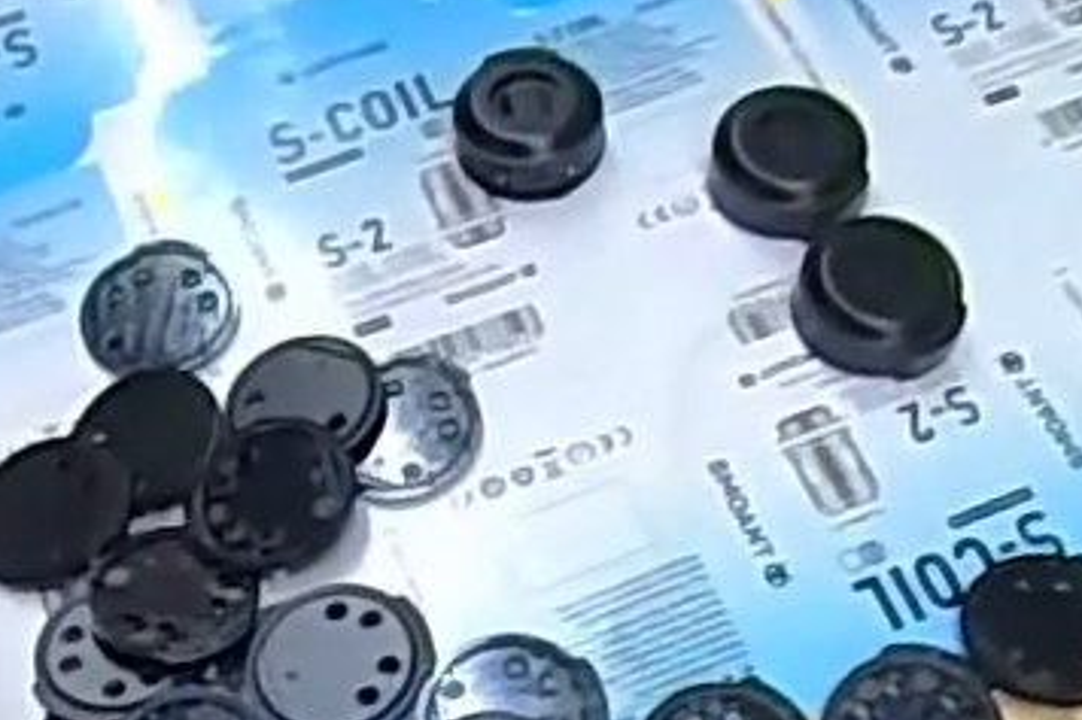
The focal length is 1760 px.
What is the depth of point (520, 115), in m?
0.345
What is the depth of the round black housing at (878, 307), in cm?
32.6
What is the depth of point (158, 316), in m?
0.338
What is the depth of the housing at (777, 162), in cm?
34.2
